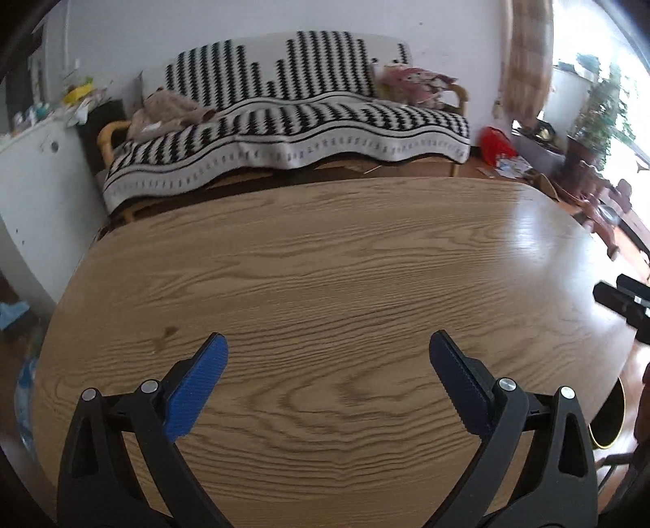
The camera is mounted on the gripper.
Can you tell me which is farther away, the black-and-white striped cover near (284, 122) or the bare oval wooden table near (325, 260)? The black-and-white striped cover
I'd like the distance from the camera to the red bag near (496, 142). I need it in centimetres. 164.9 centimetres
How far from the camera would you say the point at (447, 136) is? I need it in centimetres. 91.3 centimetres
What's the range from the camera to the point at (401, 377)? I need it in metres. 0.203 metres
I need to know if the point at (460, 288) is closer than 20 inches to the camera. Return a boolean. True
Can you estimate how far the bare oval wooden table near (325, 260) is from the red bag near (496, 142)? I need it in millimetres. 2288 millimetres
